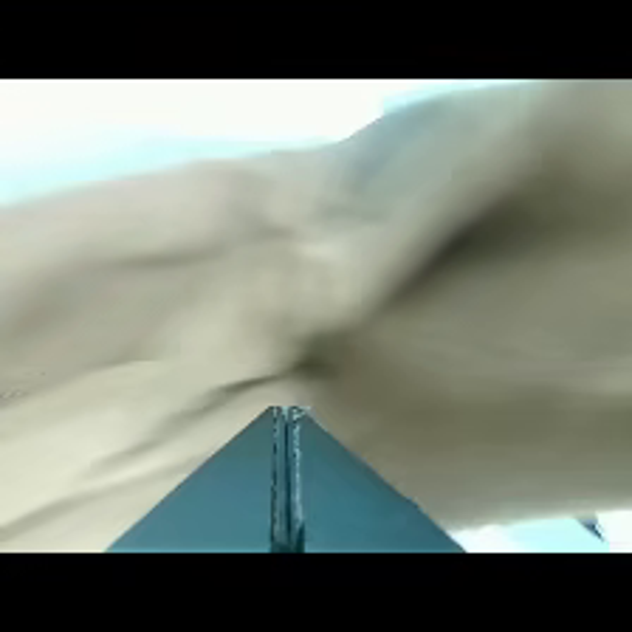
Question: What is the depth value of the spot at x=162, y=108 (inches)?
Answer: Around 9.0 in.

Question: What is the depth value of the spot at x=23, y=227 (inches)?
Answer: Around 8.1 in.

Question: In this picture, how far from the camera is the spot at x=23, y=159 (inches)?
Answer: Around 8.0 in.

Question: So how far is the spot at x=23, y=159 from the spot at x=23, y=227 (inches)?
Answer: Around 0.8 in.

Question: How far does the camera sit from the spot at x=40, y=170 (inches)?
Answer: Around 8.1 in.

